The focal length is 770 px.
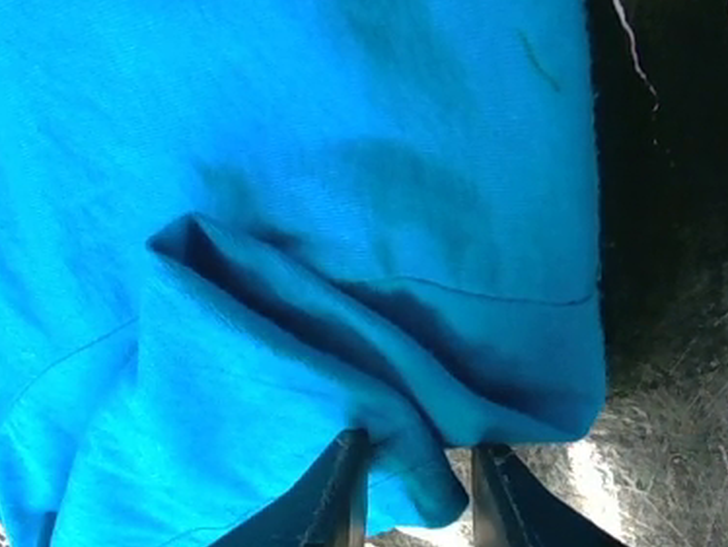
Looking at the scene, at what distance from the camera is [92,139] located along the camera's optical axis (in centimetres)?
14.4

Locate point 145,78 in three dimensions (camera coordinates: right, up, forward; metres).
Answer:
(-0.036, 0.032, 0.132)

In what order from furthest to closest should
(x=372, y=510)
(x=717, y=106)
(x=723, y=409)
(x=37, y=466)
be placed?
(x=37, y=466)
(x=372, y=510)
(x=723, y=409)
(x=717, y=106)

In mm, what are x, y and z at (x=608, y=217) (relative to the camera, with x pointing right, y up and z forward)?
(37, 8, 114)

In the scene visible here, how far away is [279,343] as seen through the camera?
13.6 cm

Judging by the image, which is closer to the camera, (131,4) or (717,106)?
(717,106)

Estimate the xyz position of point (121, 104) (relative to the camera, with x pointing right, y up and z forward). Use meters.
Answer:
(-0.041, 0.029, 0.137)

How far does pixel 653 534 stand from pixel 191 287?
100mm

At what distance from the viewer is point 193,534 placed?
19.5 centimetres

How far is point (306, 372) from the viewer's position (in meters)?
0.137

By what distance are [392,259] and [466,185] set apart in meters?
0.019

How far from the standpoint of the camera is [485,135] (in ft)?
0.359

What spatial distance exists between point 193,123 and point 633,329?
8.0 centimetres

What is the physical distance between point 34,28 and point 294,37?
0.164ft

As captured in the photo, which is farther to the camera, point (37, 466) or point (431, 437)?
point (37, 466)

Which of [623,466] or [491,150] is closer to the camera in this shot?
[491,150]

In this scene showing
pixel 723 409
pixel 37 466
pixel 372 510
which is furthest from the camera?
pixel 37 466

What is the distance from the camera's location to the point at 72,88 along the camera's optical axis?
0.457 feet

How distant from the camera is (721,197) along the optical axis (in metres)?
0.104

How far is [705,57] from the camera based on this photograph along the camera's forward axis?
9.7 centimetres

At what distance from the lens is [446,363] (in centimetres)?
13.3

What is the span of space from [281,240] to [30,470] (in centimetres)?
12.3
